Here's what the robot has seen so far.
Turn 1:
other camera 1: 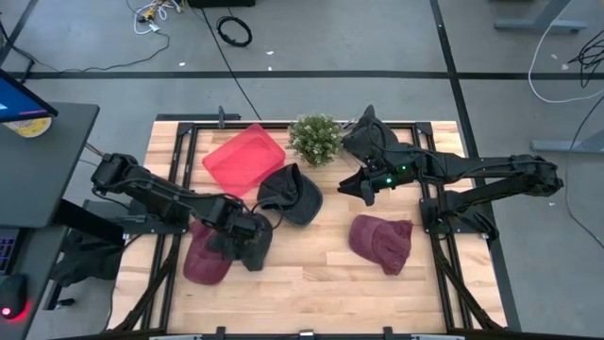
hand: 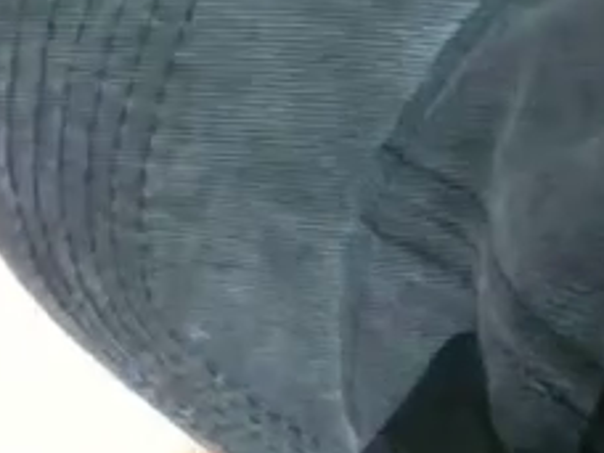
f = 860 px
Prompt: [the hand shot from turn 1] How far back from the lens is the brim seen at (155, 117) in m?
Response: 0.144 m, roughly.

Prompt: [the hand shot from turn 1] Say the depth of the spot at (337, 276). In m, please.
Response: That's 0.133 m.

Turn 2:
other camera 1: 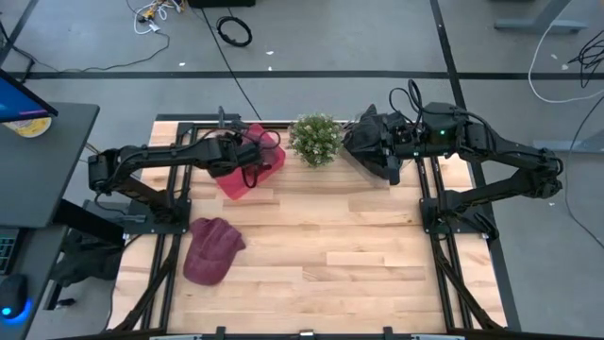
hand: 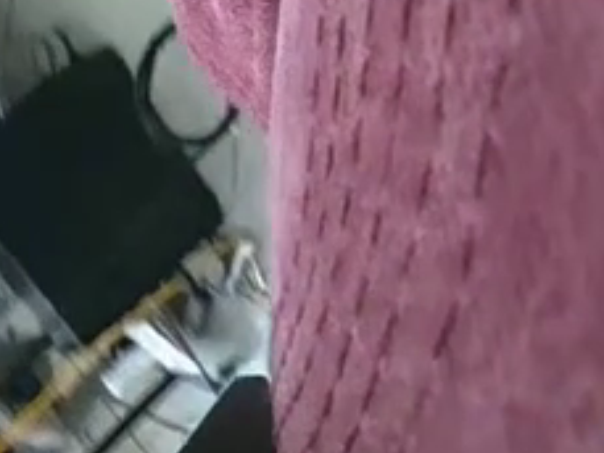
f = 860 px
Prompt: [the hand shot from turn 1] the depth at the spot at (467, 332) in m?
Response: It's about 0.104 m away.

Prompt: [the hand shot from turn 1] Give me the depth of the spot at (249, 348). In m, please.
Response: That's 0.147 m.

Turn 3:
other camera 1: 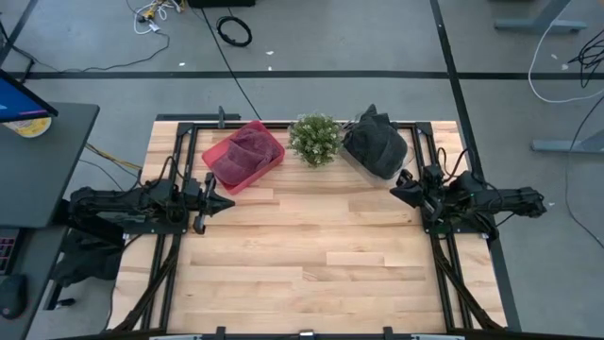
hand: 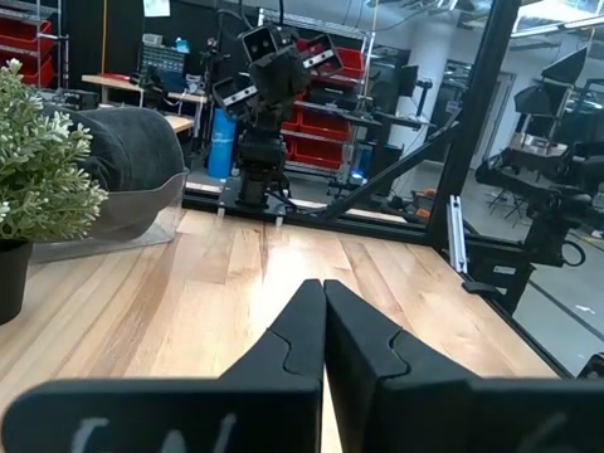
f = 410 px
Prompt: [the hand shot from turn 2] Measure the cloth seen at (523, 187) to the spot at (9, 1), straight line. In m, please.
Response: Looks like 2.528 m.

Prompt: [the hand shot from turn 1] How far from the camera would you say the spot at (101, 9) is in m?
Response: It's about 0.144 m away.

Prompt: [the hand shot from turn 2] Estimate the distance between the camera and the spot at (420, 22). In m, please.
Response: The spot at (420, 22) sits about 0.064 m away.

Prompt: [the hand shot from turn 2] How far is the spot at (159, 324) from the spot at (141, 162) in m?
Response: approx 0.986 m

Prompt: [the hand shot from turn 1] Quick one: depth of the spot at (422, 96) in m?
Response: That's 0.123 m.

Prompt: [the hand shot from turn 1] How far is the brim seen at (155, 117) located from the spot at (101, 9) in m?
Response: roughly 0.019 m

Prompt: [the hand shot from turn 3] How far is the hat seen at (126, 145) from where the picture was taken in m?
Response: 0.533 m.

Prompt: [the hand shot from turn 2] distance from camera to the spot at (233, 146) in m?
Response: Maybe 2.191 m.

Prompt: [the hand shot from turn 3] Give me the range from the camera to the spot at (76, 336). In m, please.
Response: It's roughly 0.362 m from the lens.

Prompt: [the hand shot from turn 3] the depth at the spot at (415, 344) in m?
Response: It's roughly 0.070 m from the lens.

